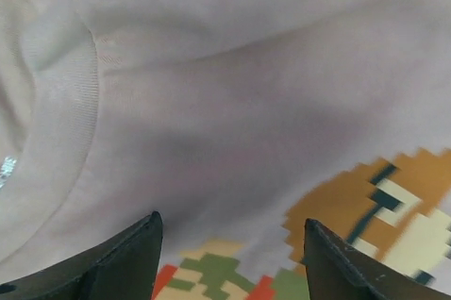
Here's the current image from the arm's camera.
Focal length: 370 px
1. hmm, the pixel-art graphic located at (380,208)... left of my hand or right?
Right, judging by the image.
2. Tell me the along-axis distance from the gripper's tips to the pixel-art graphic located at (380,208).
Around 0.028 m to go.
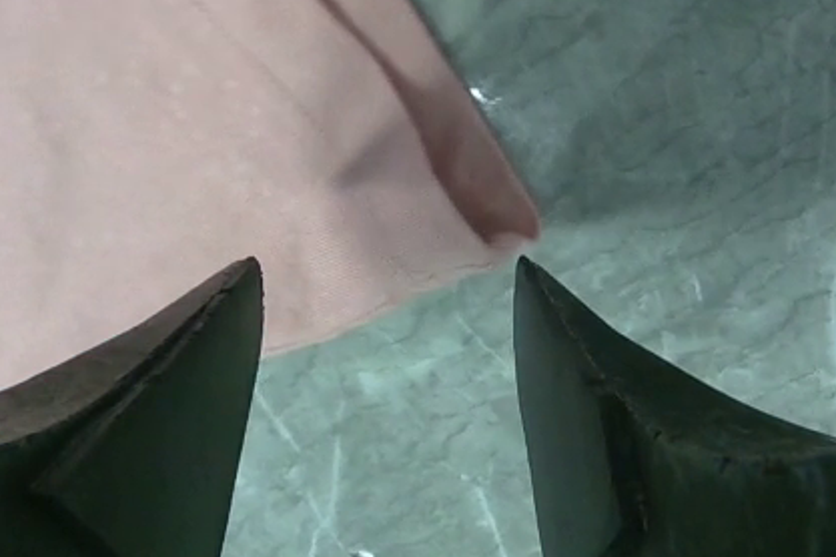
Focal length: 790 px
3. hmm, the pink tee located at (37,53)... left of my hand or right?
Left, judging by the image.
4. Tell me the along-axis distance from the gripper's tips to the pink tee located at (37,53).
Around 0.047 m to go.
